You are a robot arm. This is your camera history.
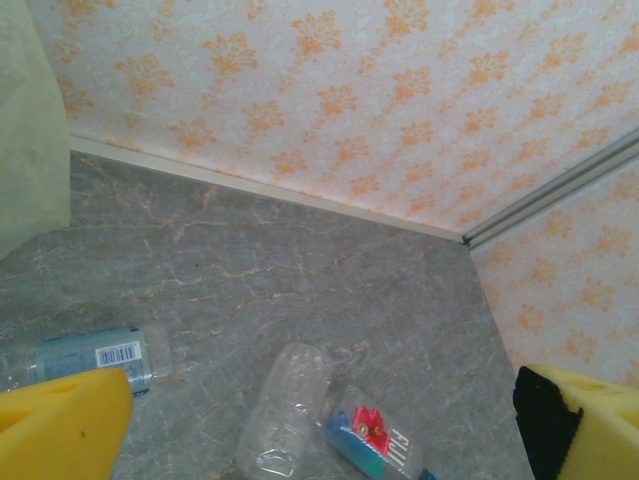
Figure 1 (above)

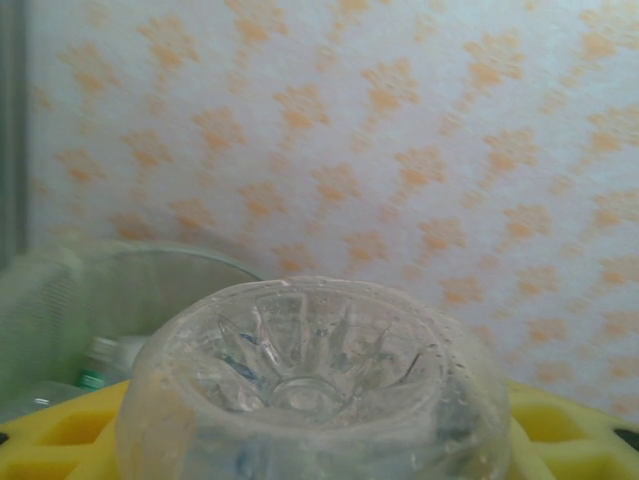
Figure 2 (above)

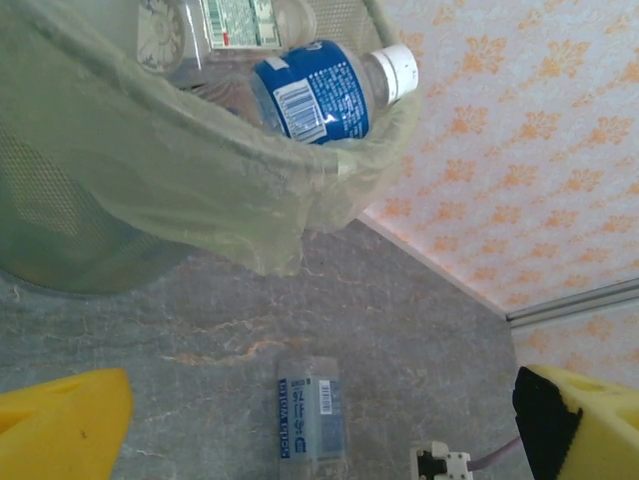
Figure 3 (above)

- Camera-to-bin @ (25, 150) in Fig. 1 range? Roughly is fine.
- 137 millimeters from the camera.
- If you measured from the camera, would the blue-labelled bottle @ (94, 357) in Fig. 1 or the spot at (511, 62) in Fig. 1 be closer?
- The blue-labelled bottle @ (94, 357) in Fig. 1.
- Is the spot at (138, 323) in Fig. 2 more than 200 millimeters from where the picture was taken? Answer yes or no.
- yes
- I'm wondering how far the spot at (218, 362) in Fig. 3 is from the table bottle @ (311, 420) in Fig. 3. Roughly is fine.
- Around 110 millimeters.
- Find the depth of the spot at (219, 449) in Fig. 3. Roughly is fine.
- Approximately 369 millimeters.
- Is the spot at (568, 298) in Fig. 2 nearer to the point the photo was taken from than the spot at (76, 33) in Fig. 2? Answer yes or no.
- no
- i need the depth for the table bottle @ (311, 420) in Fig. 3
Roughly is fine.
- Roughly 385 millimeters.
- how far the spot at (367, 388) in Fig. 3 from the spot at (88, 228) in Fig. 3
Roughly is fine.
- The distance is about 416 millimeters.
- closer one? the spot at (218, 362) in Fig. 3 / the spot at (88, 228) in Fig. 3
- Looks like the spot at (88, 228) in Fig. 3.
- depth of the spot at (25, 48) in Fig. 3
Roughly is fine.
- 113 millimeters or so.
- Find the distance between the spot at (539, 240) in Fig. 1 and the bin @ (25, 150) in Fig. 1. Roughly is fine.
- approx 823 millimeters
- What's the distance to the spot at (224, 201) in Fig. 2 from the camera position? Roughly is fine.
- The depth is 484 millimeters.
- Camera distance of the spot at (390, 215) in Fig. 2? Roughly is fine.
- 467 millimeters or so.
